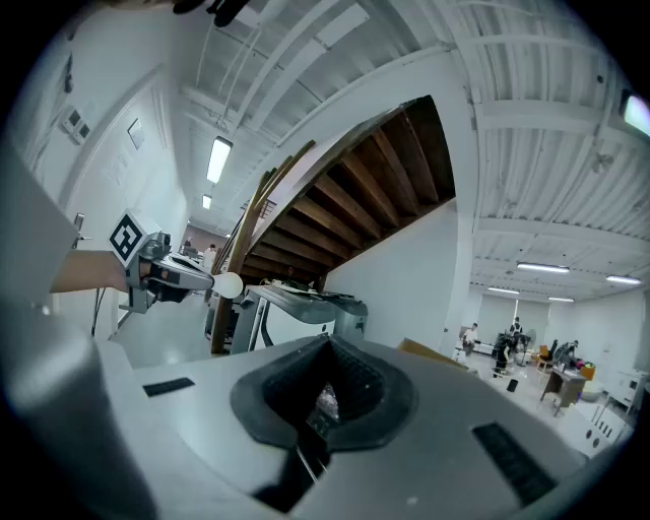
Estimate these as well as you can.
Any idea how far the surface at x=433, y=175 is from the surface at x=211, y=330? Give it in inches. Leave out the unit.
123.3

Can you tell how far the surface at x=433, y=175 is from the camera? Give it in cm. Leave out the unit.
130.7

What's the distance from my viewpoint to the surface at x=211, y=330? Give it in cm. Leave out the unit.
155.7

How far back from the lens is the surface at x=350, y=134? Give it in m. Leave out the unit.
0.904

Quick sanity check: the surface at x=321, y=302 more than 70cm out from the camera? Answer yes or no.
Yes.

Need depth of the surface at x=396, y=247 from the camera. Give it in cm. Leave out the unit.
179.7

